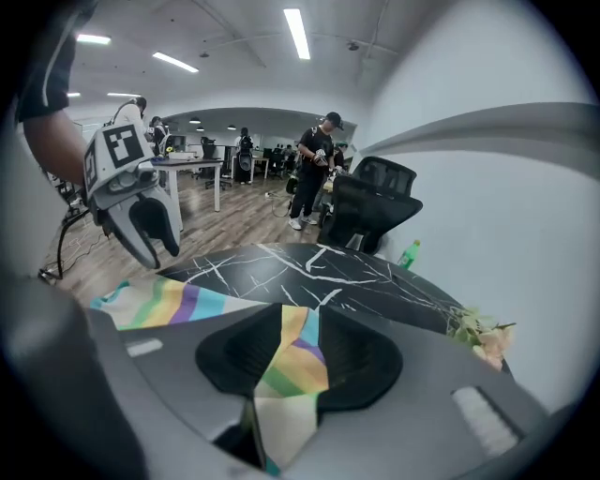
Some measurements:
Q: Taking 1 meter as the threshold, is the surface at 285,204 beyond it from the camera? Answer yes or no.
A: yes
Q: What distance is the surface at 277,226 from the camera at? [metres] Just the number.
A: 1.96
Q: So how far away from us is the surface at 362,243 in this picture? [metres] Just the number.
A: 0.97
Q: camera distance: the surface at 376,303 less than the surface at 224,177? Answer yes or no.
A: yes
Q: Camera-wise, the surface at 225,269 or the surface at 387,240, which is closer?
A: surface at 225,269
